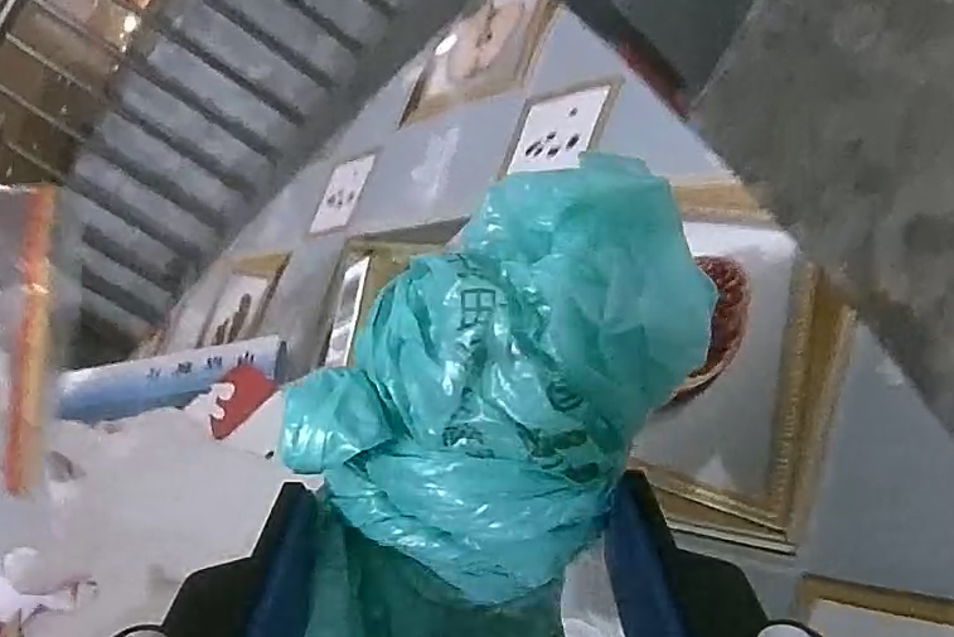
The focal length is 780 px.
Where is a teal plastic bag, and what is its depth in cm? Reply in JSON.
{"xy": [503, 380], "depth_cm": 9.8}
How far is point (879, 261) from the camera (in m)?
0.728
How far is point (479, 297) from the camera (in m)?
0.100
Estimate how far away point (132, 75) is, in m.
2.233
